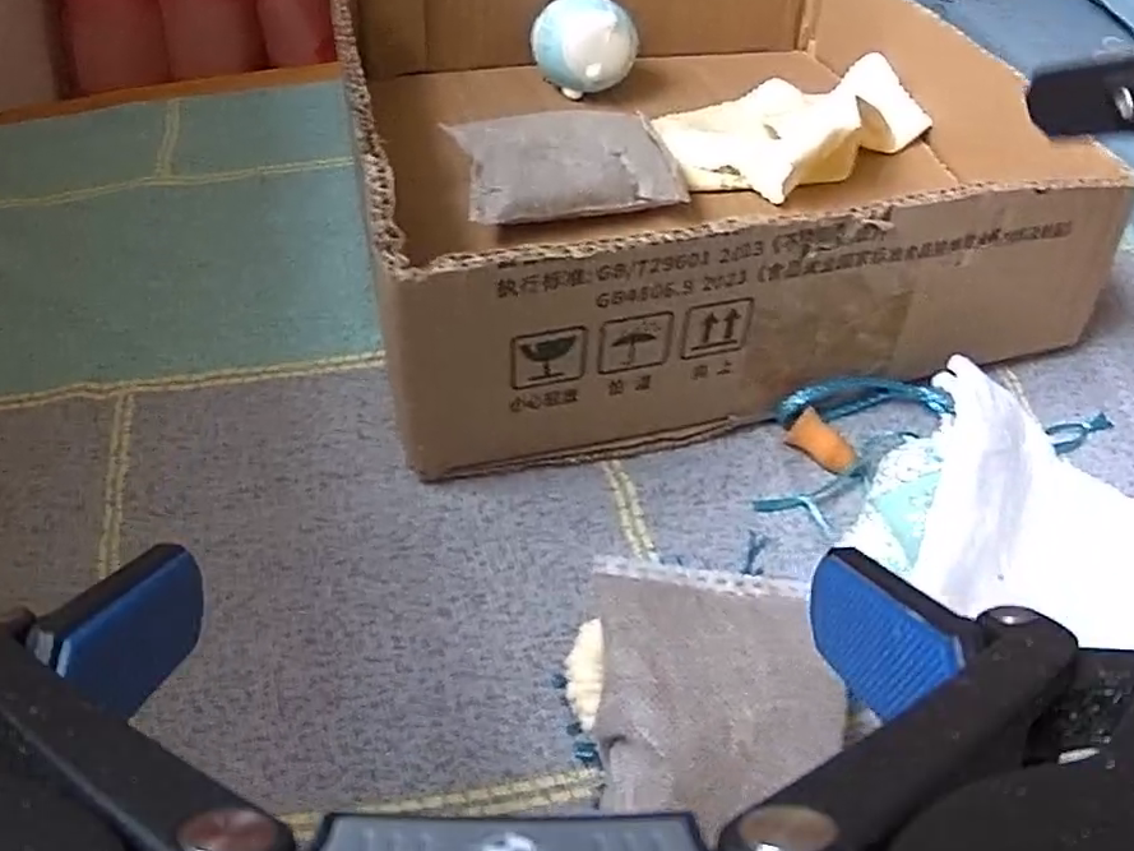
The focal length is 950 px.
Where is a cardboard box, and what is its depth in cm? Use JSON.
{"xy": [564, 340], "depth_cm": 24.3}
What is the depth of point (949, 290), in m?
0.269
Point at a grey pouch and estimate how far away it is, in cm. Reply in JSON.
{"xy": [535, 166], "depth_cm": 33.0}
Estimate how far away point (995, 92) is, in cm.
33.3
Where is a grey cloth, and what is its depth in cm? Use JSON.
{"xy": [720, 697], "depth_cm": 18.2}
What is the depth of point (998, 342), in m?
0.294
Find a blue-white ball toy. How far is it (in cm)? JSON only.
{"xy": [584, 40], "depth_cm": 39.6}
